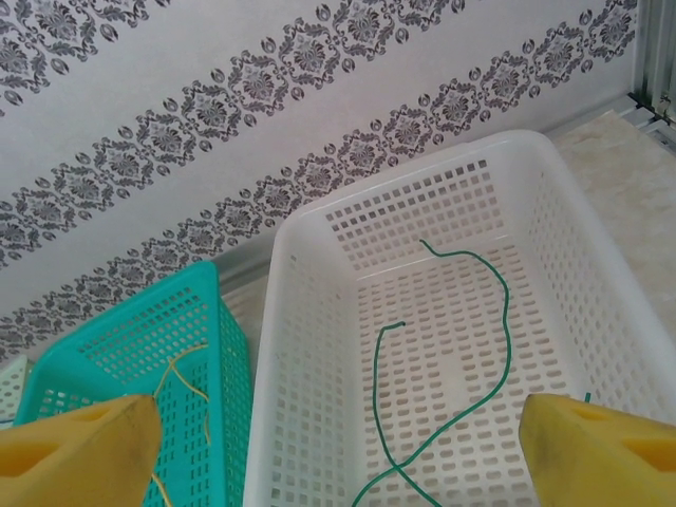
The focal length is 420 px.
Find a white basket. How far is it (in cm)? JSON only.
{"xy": [353, 271], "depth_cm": 45.8}
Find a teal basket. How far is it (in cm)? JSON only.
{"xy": [118, 356], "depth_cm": 50.1}
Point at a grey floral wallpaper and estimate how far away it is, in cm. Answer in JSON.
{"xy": [273, 74], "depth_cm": 42.0}
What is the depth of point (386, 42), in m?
0.41
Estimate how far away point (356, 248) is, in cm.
44.3
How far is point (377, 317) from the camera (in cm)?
43.1
